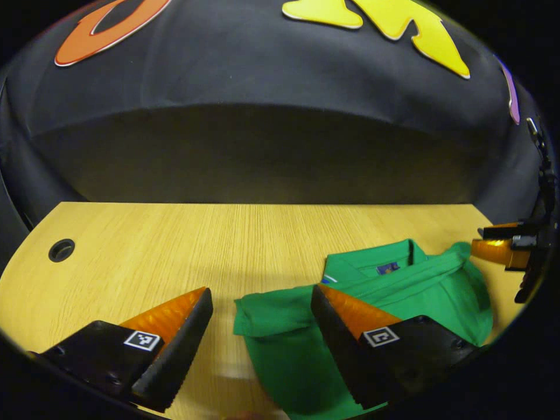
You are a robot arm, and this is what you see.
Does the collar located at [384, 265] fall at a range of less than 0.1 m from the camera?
No.

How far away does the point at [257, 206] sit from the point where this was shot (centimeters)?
26.2

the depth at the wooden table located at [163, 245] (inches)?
7.5

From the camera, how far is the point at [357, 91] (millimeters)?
152

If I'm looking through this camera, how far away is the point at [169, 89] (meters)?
0.129

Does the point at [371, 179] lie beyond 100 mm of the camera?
Yes.

